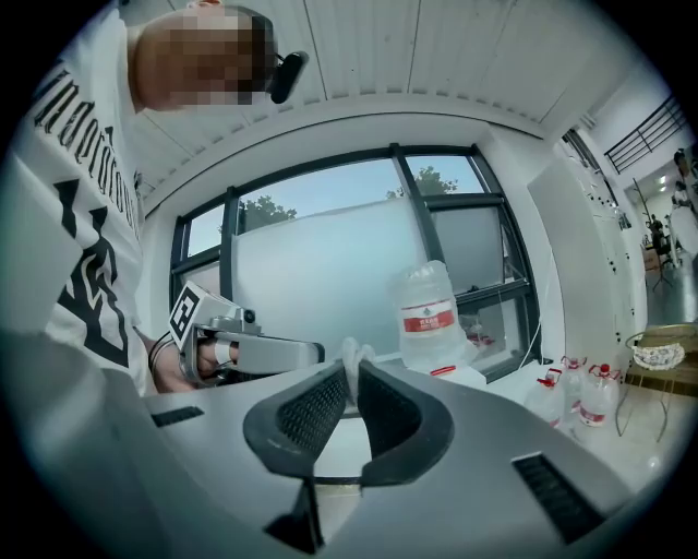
Q1. How much farther away does the point at x=219, y=206 sit than the point at x=410, y=328? Answer in feet. Answer in a sentence.
A1. I'd say 2.8 ft.

Q2. Distance to the point at x=229, y=271 exceeds distance to the point at x=420, y=356 by how much? Answer in feet. Answer in a sentence.
A2. My estimate is 2.2 ft.

Q3. How far from the camera would you say the point at x=447, y=227 is? Answer in feet. Tell me briefly.
A3. Somewhere near 4.1 ft.

Q4. How far is the point at x=351, y=214 from me, looking through this camera? Answer in feet. Tell me briefly.
A4. Close to 4.2 ft.

Q5. what is distance between the point at x=229, y=271 and the point at x=420, y=356
Answer in feet. Tell me briefly.
A5. 5.1 ft or so.

Q6. Estimate how far the point at x=219, y=206 lies from the point at x=335, y=181 in the physical scene. Answer in feet. Tell me briefly.
A6. Close to 4.4 ft.

